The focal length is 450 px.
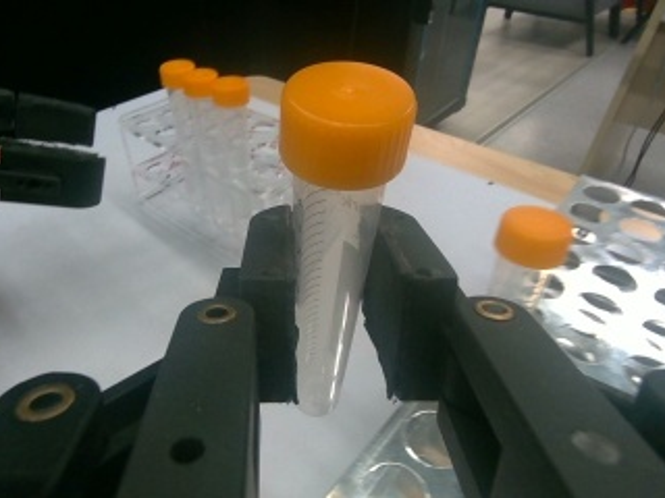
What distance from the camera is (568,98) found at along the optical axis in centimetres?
237.1

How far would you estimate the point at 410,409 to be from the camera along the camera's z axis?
0.503 feet

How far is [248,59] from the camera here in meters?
1.285

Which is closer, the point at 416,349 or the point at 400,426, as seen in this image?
the point at 416,349

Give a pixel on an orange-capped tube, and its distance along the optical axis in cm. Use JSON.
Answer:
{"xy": [335, 239], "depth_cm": 7.5}

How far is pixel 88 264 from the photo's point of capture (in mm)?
303

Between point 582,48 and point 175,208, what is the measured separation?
11.311 feet

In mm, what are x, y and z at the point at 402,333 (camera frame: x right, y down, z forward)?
(12, 15, 79)

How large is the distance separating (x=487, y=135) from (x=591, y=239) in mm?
1920

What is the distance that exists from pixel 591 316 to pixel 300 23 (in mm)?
1301

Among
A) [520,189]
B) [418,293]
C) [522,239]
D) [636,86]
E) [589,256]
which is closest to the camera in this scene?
[418,293]

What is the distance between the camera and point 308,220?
0.073 meters

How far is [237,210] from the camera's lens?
11.50 inches

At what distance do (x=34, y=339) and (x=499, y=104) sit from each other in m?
2.382

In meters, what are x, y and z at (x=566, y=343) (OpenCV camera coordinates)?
(0.089, 0.036, 0.179)

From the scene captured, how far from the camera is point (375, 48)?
4.631 ft

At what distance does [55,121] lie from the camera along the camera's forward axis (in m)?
0.245

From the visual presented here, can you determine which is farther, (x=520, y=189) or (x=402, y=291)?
(x=520, y=189)
